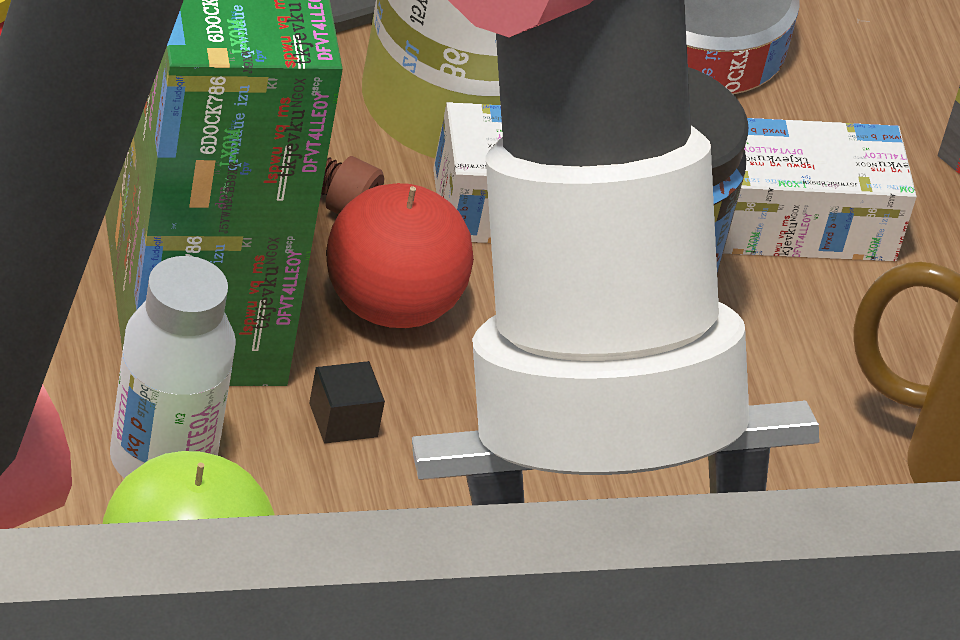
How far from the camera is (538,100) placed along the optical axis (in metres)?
1.033

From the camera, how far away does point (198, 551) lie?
2.768 feet

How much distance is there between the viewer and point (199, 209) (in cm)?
155.2

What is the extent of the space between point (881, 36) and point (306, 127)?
1.334 ft

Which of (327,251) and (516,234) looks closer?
(516,234)

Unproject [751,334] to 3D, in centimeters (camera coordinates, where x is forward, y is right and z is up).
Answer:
(169.4, 11.4, -0.6)

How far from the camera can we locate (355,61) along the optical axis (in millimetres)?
1778

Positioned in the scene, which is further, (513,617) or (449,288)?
(449,288)

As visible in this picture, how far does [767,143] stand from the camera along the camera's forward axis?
1720 mm

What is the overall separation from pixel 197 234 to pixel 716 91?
22.2 cm

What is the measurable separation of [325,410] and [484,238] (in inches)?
5.47

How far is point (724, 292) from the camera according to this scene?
1.710m

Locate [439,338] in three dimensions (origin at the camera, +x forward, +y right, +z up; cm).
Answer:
(166.4, -1.7, -0.8)

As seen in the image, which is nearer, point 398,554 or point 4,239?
point 398,554

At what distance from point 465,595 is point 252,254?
72.9 cm

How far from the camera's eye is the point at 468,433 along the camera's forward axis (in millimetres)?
1086

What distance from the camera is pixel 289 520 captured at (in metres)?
0.854
